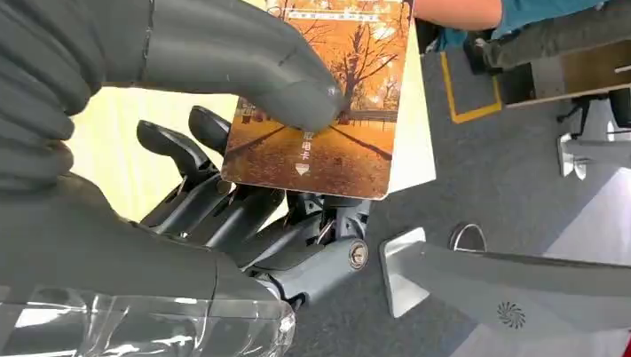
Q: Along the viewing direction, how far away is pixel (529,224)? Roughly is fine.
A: 8 feet
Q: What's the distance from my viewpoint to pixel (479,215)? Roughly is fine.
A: 7 feet
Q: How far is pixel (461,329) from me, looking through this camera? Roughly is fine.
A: 7 feet
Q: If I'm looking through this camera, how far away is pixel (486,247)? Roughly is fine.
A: 7 feet
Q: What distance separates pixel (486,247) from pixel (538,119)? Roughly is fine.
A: 4 feet
